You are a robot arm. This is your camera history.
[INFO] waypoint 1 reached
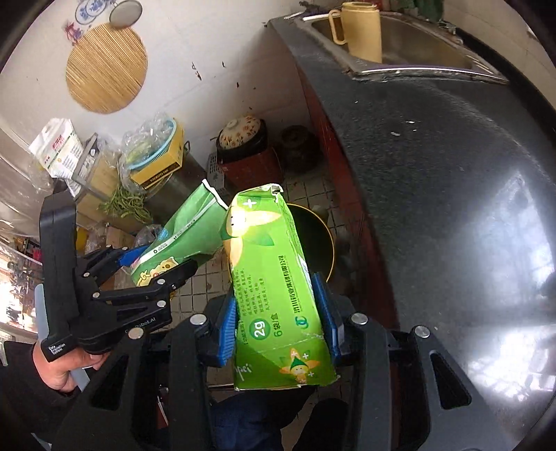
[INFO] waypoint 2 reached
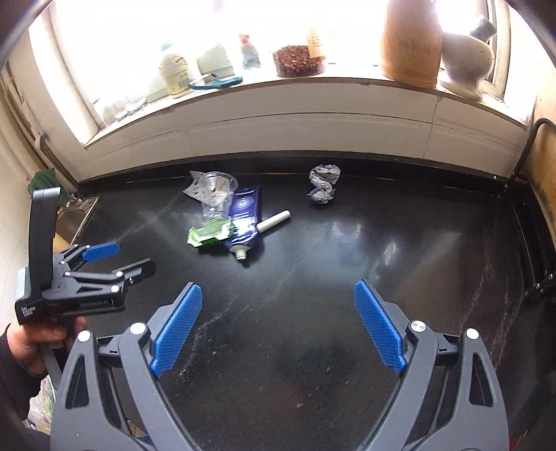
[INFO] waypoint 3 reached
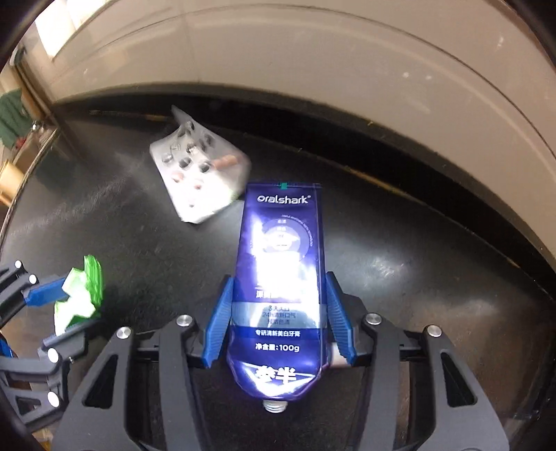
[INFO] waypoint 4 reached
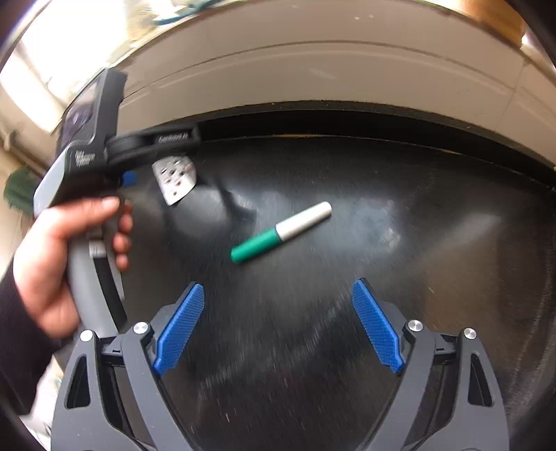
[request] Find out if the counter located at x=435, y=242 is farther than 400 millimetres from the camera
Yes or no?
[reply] No.
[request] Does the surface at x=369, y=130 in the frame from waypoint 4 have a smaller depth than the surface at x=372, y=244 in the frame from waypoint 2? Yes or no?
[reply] Yes.
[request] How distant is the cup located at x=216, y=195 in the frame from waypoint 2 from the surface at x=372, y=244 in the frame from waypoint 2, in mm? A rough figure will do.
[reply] 284
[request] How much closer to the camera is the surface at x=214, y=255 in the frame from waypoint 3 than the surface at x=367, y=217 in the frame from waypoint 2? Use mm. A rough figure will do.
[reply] 168
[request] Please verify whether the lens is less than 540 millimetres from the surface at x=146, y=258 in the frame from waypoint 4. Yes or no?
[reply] Yes.
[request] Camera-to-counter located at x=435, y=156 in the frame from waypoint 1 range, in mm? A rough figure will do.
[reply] 161
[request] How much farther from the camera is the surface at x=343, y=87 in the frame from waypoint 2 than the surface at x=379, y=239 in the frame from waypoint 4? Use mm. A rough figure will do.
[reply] 68
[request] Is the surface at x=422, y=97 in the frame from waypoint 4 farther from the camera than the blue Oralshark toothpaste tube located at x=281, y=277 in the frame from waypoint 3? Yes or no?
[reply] Yes.
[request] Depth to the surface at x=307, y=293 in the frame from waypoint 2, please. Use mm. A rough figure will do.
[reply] 261
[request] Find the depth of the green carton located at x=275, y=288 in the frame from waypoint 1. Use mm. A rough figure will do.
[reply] 101
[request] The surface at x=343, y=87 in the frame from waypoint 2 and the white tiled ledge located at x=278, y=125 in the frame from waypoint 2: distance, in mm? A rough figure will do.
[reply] 125
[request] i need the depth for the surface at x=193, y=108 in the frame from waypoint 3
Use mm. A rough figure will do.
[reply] 178
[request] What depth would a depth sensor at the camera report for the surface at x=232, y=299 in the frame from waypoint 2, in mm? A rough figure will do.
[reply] 273
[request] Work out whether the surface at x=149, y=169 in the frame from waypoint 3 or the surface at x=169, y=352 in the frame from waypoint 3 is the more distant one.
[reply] surface at x=149, y=169 in the frame from waypoint 3
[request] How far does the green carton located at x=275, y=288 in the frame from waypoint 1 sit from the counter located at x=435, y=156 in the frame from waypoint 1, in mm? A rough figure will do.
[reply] 194
